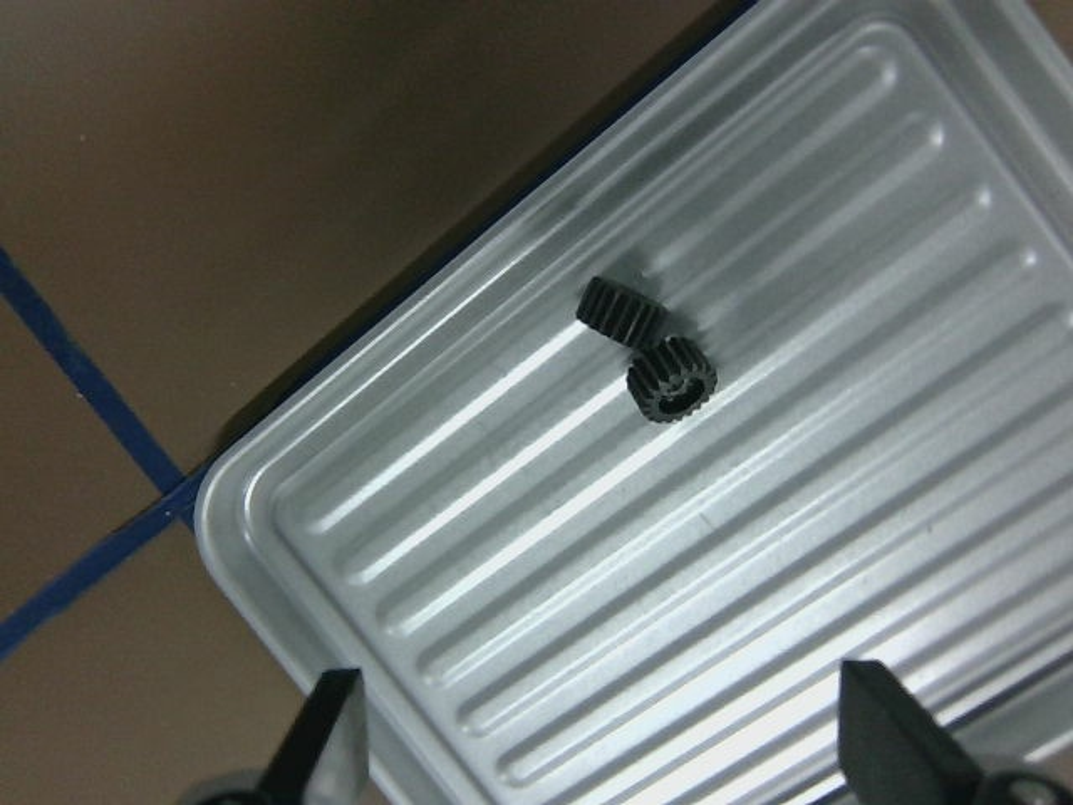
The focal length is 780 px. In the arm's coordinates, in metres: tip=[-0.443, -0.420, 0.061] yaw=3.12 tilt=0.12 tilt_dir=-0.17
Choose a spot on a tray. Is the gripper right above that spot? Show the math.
Tray: pixel (505, 555)
Where the gripper would land: (608, 578)
Offset right in the image ~ -0.030 m
Offset up in the image ~ 0.006 m
Image right, in the arm's axes = (cos(yaw), sin(yaw)) = (cos(3.12), sin(3.12)) = (-1.000, 0.022)
Image up, in the arm's axes = (-sin(yaw), cos(yaw)) = (-0.022, -1.000)
Move = offset right * image right + offset up * image up = -0.030 * (-1.000, 0.022) + 0.006 * (-0.022, -1.000) = (0.030, -0.007) m
New position = tip + move = (-0.443, -0.420) + (0.030, -0.007) = (-0.413, -0.427) m
Length of the move = sqrt(0.030**2 + (-0.007)**2) = 0.031 m
Lined up (within 0.02 m)? 0.031 >= 0.02, so no
